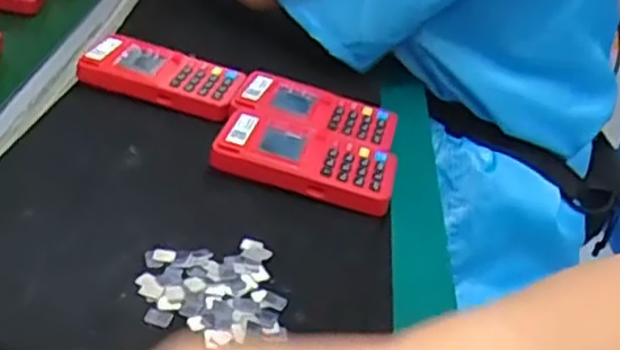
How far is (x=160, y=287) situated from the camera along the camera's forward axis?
0.394m

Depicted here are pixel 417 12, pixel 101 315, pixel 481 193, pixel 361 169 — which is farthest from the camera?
pixel 481 193

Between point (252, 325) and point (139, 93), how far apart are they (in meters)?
0.229

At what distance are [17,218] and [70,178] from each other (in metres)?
0.051

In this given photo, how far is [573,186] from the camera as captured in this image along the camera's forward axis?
30.01 inches

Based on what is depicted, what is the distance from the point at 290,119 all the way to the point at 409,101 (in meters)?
0.203

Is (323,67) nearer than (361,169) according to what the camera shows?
No

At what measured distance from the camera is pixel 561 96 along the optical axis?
0.691 metres

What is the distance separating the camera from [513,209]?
2.340 ft

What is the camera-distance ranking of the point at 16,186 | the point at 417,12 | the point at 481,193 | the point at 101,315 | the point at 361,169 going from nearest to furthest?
the point at 101,315 → the point at 16,186 → the point at 361,169 → the point at 417,12 → the point at 481,193

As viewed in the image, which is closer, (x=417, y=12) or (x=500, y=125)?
(x=417, y=12)

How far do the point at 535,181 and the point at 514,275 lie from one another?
9.5 centimetres

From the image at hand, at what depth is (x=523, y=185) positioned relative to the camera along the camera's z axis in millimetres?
718

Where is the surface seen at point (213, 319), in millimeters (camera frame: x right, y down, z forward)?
(-50, 74, 380)

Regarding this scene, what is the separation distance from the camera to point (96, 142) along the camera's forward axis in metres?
0.493

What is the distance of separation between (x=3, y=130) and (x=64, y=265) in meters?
0.160

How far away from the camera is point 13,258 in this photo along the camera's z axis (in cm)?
38.7

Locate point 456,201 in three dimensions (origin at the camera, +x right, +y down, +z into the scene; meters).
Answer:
(0.141, 0.025, 0.714)

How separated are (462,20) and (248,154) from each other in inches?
10.38

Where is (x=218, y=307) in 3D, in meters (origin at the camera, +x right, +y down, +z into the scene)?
(-0.048, 0.069, 0.387)

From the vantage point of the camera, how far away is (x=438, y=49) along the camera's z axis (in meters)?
0.669

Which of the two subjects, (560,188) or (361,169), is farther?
(560,188)

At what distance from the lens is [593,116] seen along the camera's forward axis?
71.3 cm
